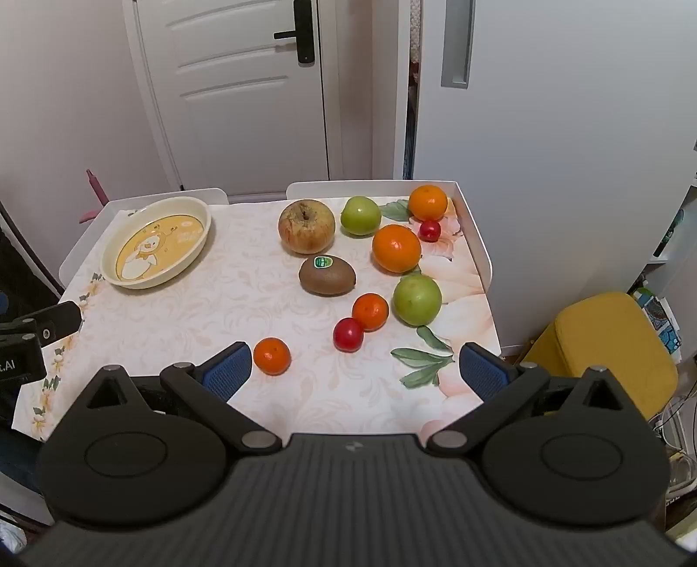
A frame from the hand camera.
What's the camera depth reading for the small red fruit seen at (347,331)?
approximately 316 mm
Need depth of the small orange fruit seen at (427,199) from the camera.
approximately 451 mm
How wide is the small red fruit seen at (347,331), for grasping purposes?
approximately 30 mm
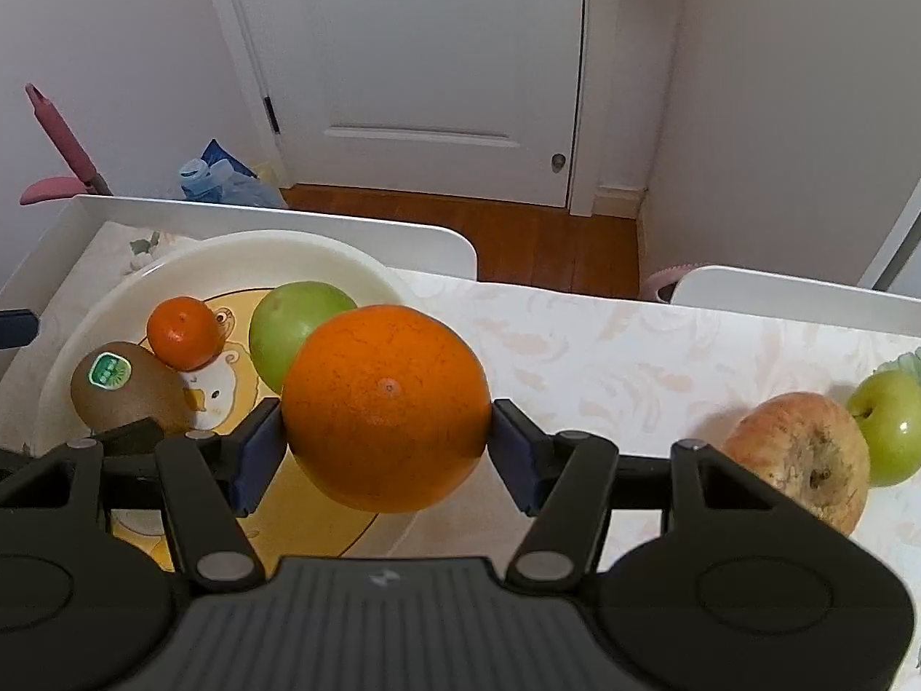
What's the camera depth reading for the green apple seen at (292,310)?
approximately 220 mm
Need depth of the big orange seen at (385,396) from the camera.
approximately 118 mm
How wide is the big orange seen at (385,396), for grasping purposes?
approximately 50 mm
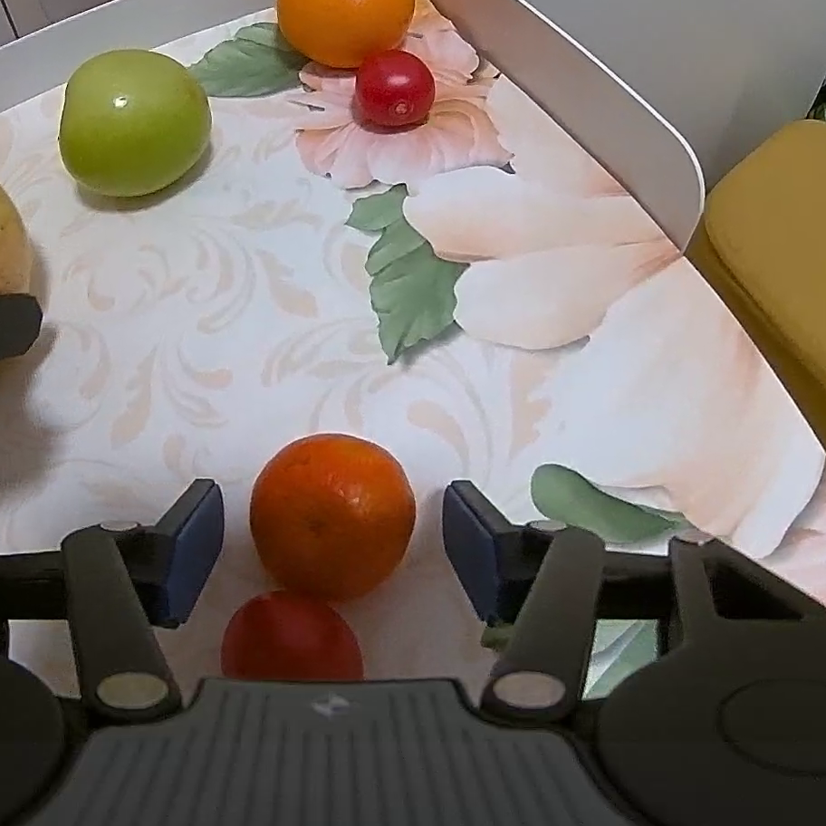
What's the camera depth reading for the tangerine seen at (346,4)?
approximately 244 mm
Need depth of the green apple seen at (135,123) from the camera.
approximately 208 mm
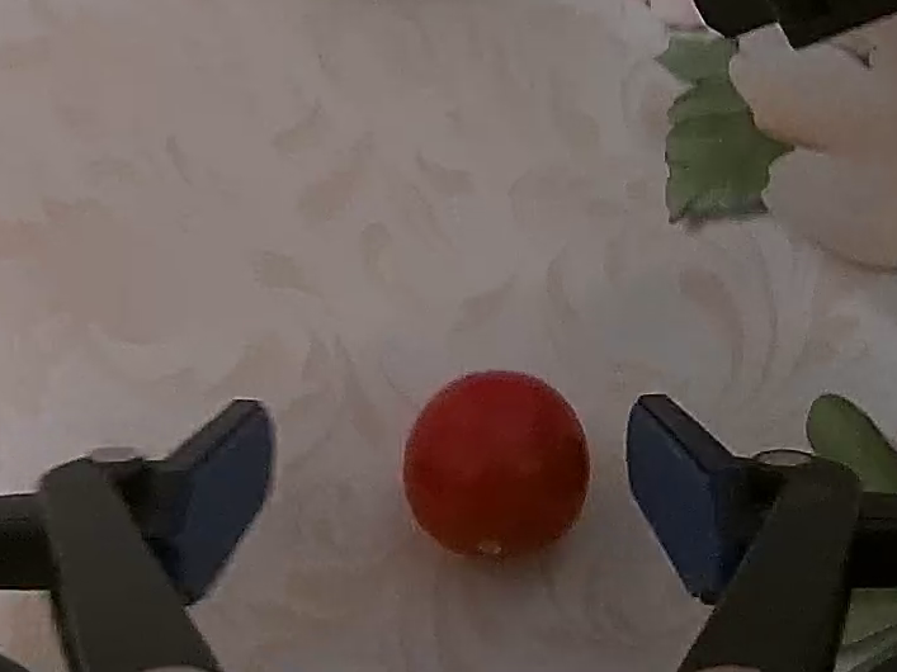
What's the camera depth reading for the red round fruit seen at (497,467)?
approximately 140 mm
